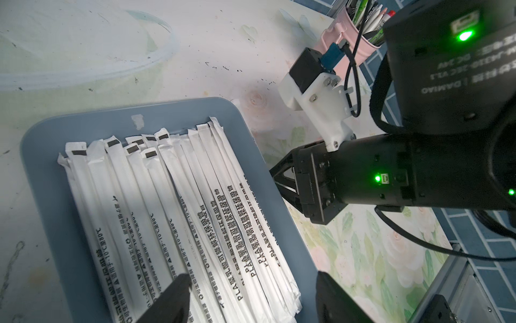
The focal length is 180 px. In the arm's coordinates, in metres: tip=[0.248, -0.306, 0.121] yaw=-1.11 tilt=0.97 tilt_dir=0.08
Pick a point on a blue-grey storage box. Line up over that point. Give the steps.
Blue-grey storage box: at (86, 127)
Spot straight below the gripper: (203, 266)
Offset right in the image ≈ -0.116 m
Offset up in the image ≈ 0.104 m
Image right, in the arm's axes = (cos(yaw), sin(yaw)) = (cos(-1.11), sin(-1.11)) = (0.445, -0.896)
Image up, in the arm's axes = (-sin(yaw), cos(yaw)) = (0.896, 0.445)
Move = offset right × image right + offset up × image up = -0.116 × (0.445, -0.896) + 0.104 × (0.896, 0.445) = (0.042, 0.150) m
New position = tip + move = (0.248, -0.306) + (0.042, 0.150) = (0.290, -0.156) m
Distance to move = √(0.042² + 0.150²) = 0.156 m
Lined up to begin with (within 0.02 m)? 0.156 ≥ 0.02, so no
